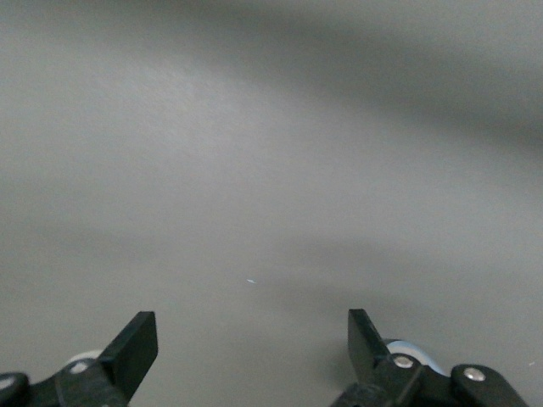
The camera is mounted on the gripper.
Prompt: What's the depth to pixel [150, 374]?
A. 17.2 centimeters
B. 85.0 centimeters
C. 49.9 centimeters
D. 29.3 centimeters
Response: C.

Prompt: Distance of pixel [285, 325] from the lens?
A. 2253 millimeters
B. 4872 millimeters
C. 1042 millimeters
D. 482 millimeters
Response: D.

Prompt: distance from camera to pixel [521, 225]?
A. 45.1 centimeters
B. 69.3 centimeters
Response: A.

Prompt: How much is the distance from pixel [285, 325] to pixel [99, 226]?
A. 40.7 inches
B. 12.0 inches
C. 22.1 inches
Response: B.

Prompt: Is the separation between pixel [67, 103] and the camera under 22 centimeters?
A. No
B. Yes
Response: A.

